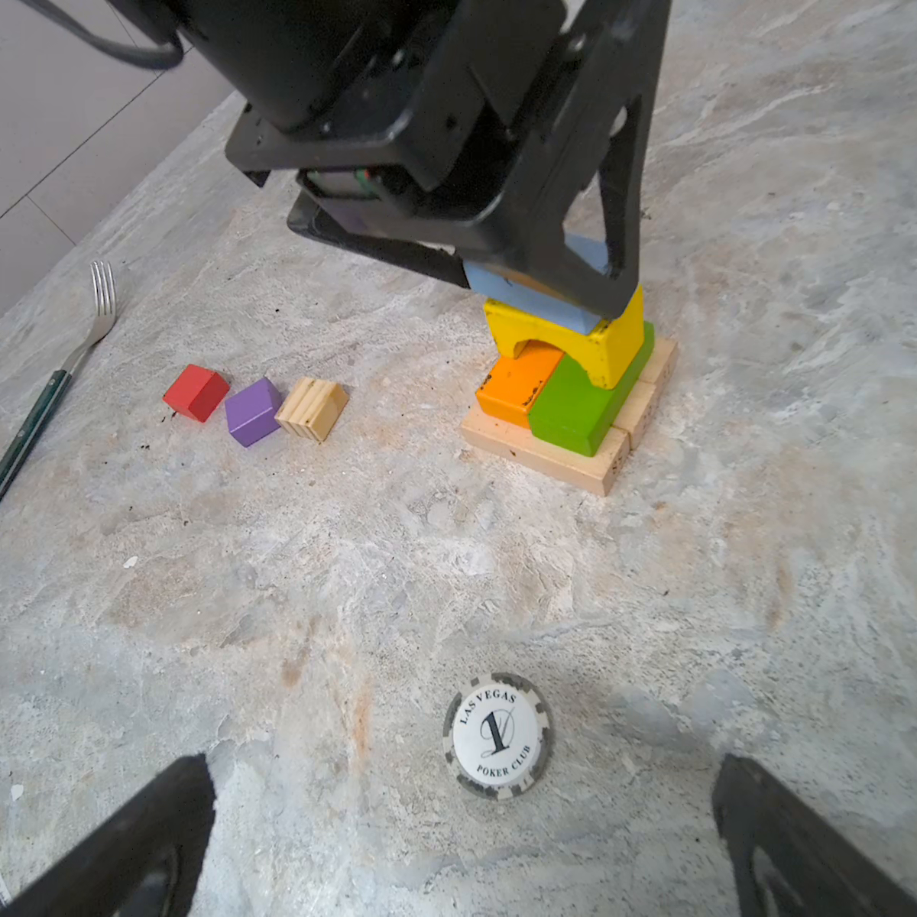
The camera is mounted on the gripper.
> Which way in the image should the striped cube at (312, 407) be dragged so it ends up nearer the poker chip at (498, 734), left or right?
right
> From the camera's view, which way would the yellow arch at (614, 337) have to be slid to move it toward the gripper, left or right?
left
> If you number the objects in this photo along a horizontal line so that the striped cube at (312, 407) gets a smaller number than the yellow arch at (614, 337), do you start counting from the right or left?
left
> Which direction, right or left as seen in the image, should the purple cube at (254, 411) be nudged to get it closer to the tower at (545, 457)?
right
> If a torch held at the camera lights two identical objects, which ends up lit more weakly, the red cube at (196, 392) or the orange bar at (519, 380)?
the red cube
